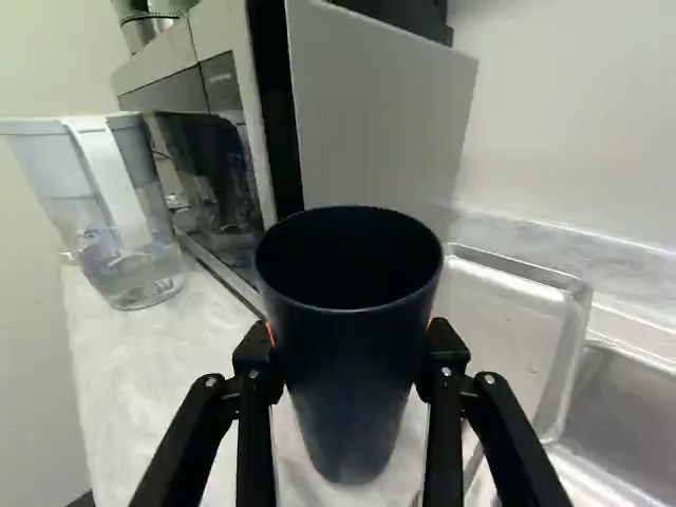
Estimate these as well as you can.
[request] Quick one: depth of the sink near (x=633, y=413)? Answer in cm. Tell me briefly.
[reply] Close to 30.4 centimeters.
[request] Range to the counter near (x=126, y=359)? Answer in cm. Answer in a sentence.
[reply] The camera is 29.6 centimeters from the counter near (x=126, y=359).
[request] Give me the depth of point (x=152, y=304). Answer in cm. Answer in a sentence.
[reply] It's 38.1 centimeters away.
